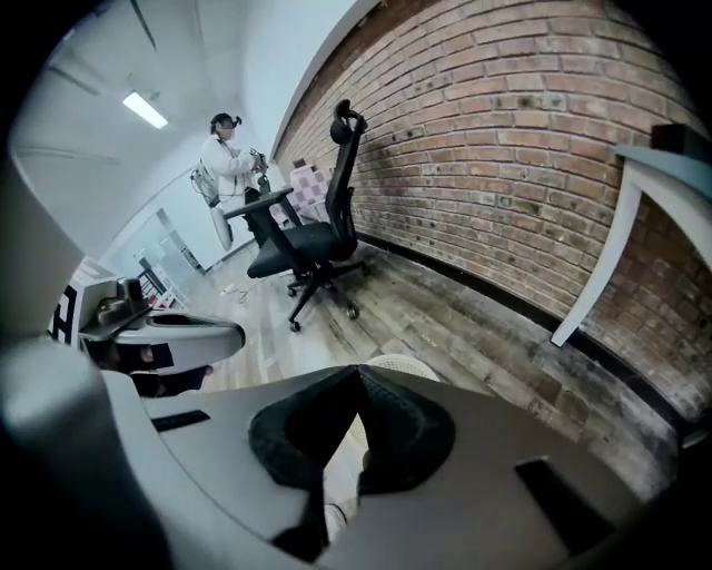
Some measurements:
[INFO] pixel x=500, y=377 vs pixel x=413, y=252 closest: pixel x=500, y=377
[INFO] proximity winner pixel x=457, y=286 vs pixel x=292, y=220: pixel x=457, y=286
[INFO] pixel x=275, y=264 distance from lens: 74.0 centimetres
[INFO] pixel x=458, y=334 or pixel x=245, y=193 in front: pixel x=458, y=334
[INFO] pixel x=245, y=193 to pixel x=413, y=252 dist: 139.0 centimetres
